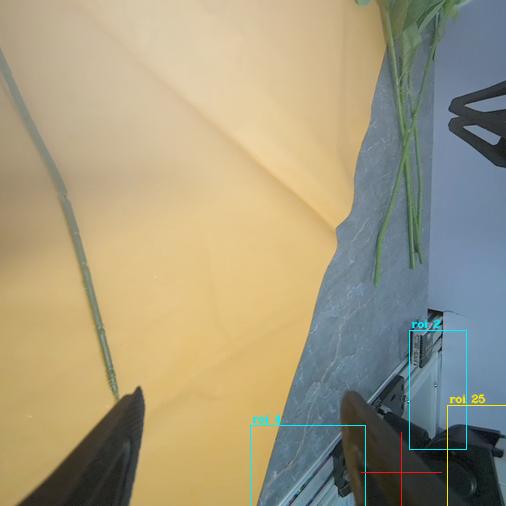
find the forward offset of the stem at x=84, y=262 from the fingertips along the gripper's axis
~8.0cm.
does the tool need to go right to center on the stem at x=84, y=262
No.
